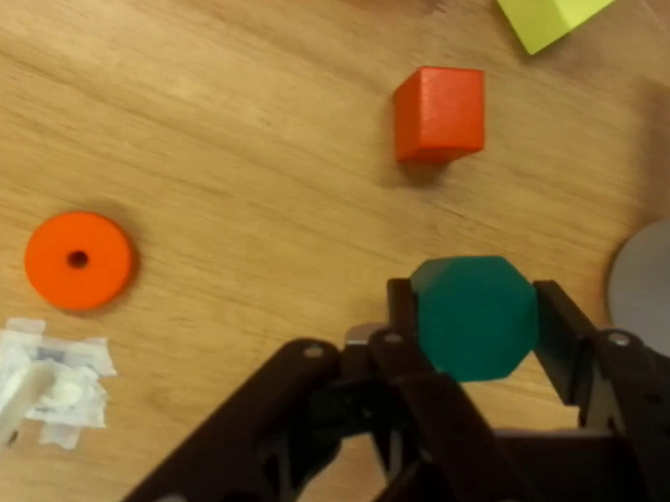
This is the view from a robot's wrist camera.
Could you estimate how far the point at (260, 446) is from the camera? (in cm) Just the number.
9.2
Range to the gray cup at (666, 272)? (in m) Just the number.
0.218
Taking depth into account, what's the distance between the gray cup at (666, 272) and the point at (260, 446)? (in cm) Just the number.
20.2
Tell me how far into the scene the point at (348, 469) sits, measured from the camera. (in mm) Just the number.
235
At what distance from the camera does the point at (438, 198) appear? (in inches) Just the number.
9.5
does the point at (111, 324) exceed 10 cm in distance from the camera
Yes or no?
Yes.
